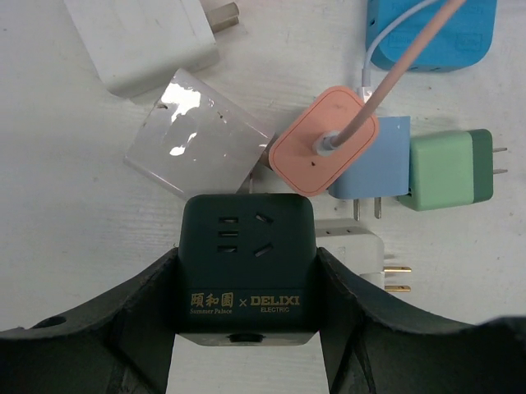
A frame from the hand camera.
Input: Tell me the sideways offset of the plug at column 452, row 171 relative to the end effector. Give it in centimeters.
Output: right 10.7 centimeters
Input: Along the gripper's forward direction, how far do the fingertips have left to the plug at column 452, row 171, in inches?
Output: roughly 1.7 inches
